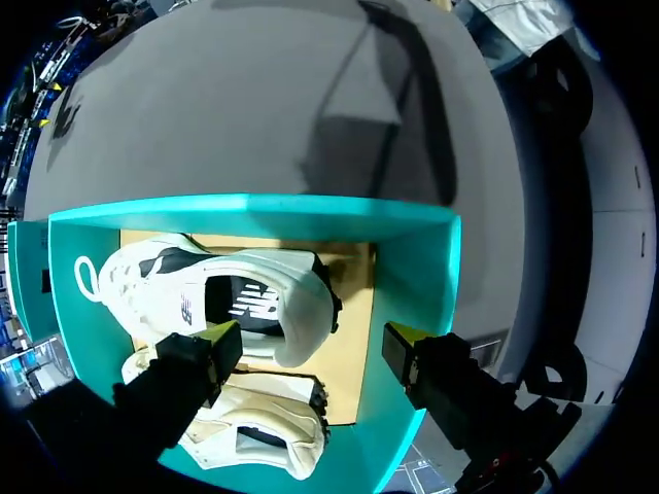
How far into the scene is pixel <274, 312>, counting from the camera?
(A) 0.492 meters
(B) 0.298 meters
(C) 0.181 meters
C
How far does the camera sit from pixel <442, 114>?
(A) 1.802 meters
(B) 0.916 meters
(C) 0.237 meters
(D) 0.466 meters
C
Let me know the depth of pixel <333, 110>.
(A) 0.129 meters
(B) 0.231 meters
B
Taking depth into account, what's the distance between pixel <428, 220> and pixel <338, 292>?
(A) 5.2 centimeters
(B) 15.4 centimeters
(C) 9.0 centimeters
B
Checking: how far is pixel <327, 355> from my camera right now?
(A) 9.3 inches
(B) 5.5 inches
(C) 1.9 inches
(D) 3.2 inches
A
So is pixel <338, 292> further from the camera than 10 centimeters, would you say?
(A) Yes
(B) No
A
